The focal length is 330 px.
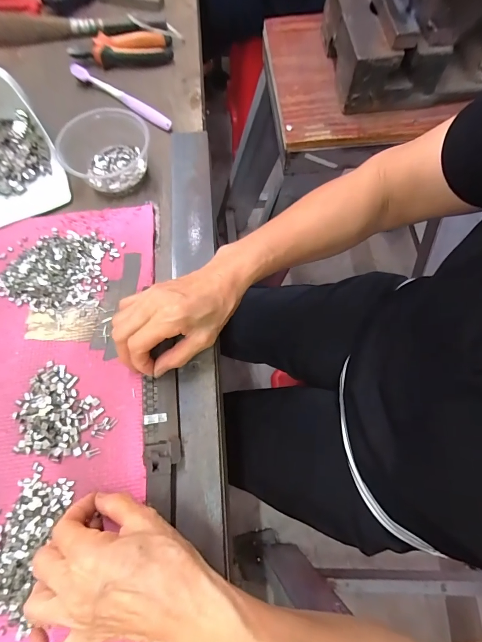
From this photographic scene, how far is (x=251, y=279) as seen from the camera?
31.6cm

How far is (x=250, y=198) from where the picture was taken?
1051 mm

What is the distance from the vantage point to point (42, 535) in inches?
10.91

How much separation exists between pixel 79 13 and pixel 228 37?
69.1 cm

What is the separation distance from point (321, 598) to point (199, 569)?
1.975 feet

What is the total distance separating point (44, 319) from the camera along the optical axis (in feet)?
1.167

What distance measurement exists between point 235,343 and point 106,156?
309 mm

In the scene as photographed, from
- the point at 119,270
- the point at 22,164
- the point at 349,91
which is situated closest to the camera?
the point at 119,270

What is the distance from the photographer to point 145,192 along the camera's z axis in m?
0.429

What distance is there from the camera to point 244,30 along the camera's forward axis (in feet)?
3.480

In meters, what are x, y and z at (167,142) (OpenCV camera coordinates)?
(-0.100, -0.243, 0.454)

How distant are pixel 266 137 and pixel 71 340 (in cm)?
70.5

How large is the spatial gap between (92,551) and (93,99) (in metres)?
0.563

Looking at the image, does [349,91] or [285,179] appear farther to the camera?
[285,179]

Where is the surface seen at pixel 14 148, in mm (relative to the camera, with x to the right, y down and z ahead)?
(-287, -219, 424)

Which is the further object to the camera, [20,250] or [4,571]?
[20,250]

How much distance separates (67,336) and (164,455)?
0.532 ft

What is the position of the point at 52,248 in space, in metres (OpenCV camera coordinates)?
(-0.210, -0.081, 0.373)

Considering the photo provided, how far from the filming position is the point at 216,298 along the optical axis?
29.5 centimetres

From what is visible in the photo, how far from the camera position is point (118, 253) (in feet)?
1.244

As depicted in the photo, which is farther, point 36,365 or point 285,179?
point 285,179

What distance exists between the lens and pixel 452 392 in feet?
0.823

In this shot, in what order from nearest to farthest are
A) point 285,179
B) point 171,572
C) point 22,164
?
point 171,572, point 22,164, point 285,179
